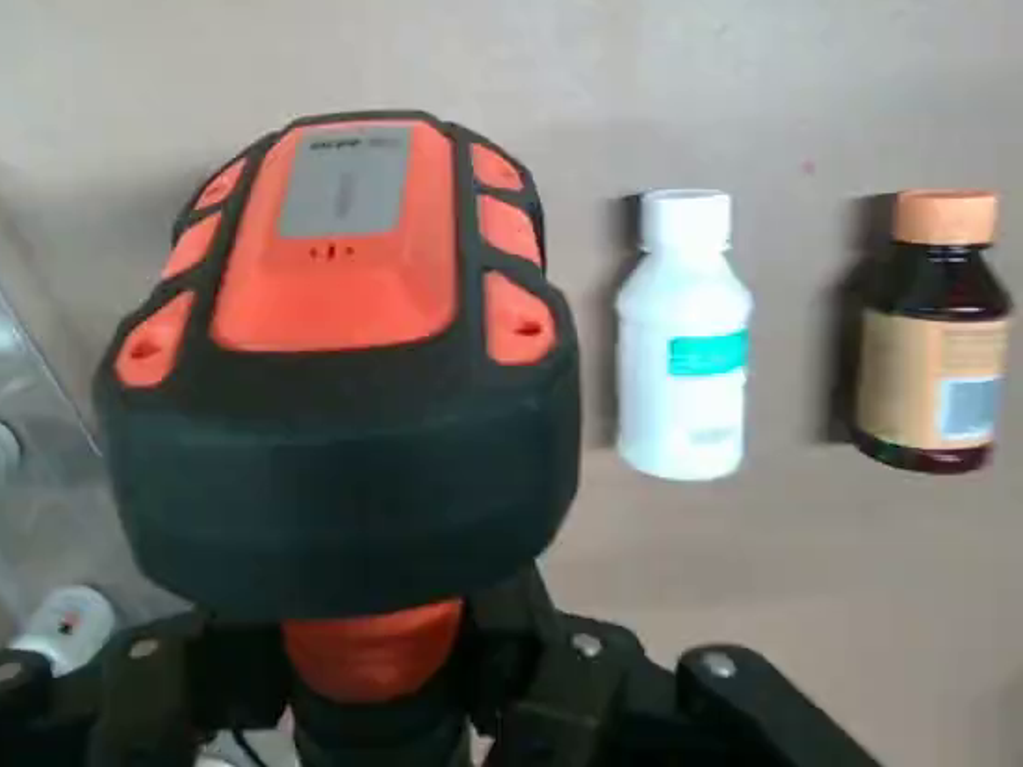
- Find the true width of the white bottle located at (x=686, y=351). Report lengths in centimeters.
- It's about 4.2 cm across.
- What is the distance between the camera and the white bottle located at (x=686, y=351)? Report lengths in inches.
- The camera is 9.5 in from the white bottle located at (x=686, y=351).
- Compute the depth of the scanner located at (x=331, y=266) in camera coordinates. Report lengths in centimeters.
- About 9.2 cm.
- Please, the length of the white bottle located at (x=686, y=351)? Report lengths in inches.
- Roughly 4.0 in.
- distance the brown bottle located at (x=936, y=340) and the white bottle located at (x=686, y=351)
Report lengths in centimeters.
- It comes to 8.9 cm.
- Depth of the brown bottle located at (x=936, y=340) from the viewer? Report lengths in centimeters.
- Somewhere near 24.5 cm.
